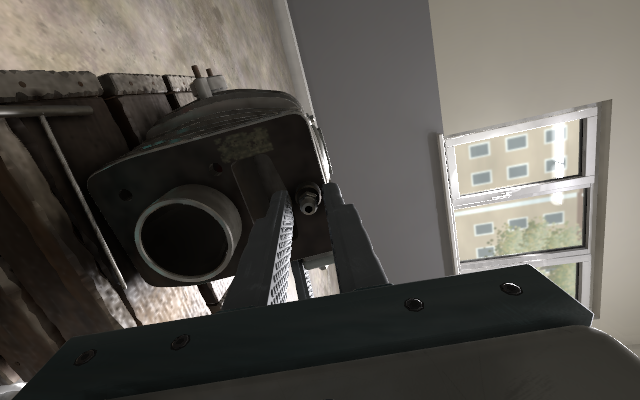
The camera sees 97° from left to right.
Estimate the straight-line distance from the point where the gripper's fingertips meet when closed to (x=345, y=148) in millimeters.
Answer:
2057

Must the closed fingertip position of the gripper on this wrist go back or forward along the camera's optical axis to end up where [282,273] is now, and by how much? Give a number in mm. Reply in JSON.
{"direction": "back", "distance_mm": 79}

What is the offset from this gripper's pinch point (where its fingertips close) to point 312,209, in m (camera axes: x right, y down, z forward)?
(0.004, 0.005, -0.016)

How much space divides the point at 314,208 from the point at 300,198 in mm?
15

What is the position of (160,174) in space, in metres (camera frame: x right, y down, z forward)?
(-0.118, -0.019, 0.209)

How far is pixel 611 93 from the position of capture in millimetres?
1845

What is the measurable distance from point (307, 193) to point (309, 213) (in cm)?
1.6

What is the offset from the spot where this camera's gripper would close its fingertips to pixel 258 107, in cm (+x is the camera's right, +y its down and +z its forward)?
(-4.9, -9.0, 6.1)

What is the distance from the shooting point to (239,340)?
0.068m

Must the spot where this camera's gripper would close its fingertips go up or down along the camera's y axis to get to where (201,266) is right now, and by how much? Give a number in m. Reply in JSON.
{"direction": "down", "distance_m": 0.051}

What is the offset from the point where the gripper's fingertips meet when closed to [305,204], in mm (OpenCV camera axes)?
(-1, 2, -18)

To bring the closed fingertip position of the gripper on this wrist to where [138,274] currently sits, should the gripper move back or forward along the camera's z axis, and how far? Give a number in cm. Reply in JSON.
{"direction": "forward", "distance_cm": 3.5}

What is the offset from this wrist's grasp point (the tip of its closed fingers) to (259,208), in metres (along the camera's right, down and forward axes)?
(-0.046, 0.006, 0.050)

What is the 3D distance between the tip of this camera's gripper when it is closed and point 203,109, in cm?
14.6

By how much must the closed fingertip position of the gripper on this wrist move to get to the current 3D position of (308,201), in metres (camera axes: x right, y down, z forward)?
(0.001, 0.000, -0.018)

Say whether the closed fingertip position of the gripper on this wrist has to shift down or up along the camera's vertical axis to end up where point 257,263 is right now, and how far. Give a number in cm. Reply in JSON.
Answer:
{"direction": "down", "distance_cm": 2.5}

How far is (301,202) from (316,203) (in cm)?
1.0

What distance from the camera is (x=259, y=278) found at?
0.351 feet

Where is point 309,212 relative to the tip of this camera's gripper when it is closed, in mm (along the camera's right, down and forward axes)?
(2, 7, -16)

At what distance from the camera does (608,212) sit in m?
2.089
